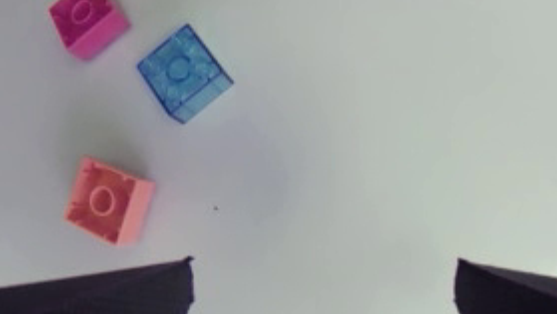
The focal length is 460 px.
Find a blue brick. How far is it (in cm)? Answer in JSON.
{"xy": [184, 77], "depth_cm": 19.0}
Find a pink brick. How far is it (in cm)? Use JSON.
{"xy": [88, 17], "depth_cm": 19.2}
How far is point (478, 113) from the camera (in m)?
0.201
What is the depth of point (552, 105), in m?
0.200
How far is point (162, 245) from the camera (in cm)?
19.8
